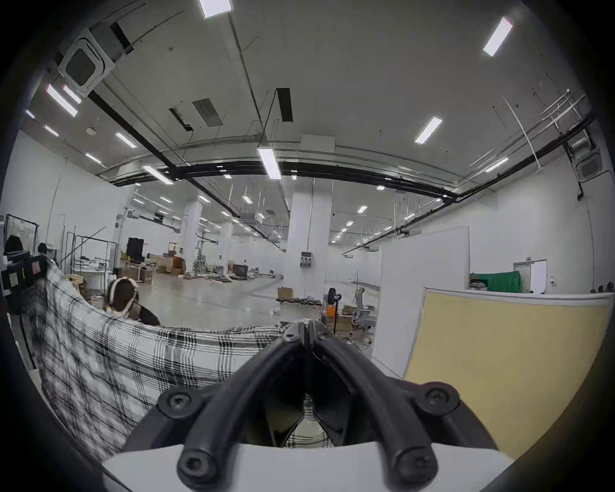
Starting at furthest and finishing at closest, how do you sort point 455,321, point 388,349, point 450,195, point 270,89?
point 450,195
point 270,89
point 388,349
point 455,321

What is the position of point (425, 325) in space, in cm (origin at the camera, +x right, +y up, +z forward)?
(60.0, -40.6, 74.8)

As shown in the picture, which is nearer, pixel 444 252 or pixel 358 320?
pixel 444 252

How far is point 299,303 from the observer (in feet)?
12.32

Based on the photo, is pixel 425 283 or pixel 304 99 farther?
pixel 304 99

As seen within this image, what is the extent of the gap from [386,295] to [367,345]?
84.00 inches

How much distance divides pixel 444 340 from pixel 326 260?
12.158 feet

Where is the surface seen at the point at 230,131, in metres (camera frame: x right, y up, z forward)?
(-2.365, 3.519, 4.555)

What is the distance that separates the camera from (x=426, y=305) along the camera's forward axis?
78.2 cm

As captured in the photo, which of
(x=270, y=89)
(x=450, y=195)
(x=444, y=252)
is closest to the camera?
(x=444, y=252)

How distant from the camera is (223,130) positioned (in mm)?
4477

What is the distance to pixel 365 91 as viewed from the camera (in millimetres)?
2967

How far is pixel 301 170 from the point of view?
12.706 ft

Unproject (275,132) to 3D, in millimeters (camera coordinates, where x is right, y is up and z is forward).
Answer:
(-976, 3421, 4729)

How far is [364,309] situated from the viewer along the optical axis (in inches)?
148.21

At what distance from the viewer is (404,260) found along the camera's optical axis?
144.7 centimetres

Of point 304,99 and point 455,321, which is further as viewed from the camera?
point 304,99

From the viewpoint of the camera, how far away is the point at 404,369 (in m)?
1.15

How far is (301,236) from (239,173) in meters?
2.22

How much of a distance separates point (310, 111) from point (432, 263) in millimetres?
4579

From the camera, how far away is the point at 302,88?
10.209 feet

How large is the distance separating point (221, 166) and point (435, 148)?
20.469 ft

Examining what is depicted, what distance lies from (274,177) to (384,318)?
350.9 centimetres
